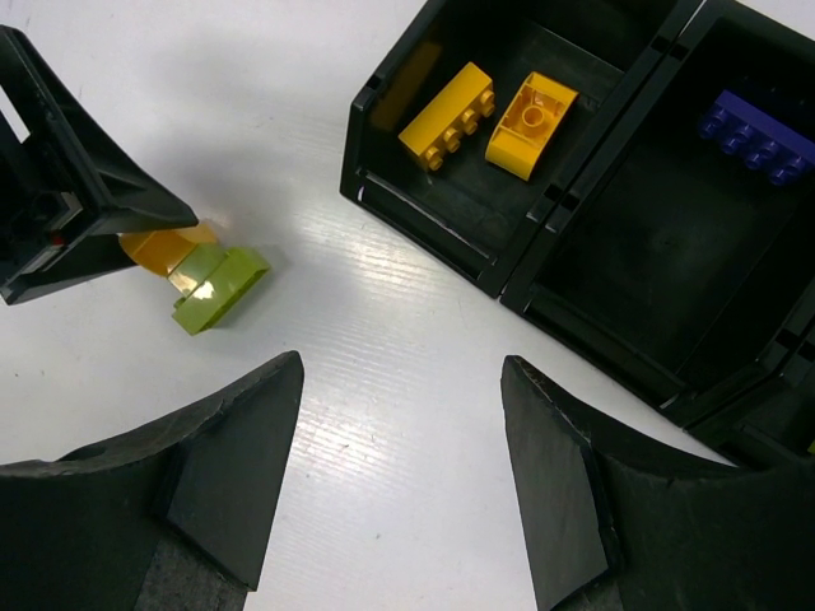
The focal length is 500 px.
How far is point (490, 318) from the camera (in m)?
0.317
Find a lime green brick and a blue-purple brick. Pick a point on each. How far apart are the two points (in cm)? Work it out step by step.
Lime green brick: at (196, 312), depth: about 32.0 cm
Blue-purple brick: at (773, 149), depth: about 26.7 cm
Difference in the image plane: about 34.6 cm
Depth difference = 32.0 - 26.7 = 5.3 cm
Total distance = sqrt(difference in the image plane^2 + depth difference^2) = sqrt(34.6^2 + 5.3^2) = 35.0 cm
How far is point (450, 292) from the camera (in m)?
0.323
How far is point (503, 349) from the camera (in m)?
0.313
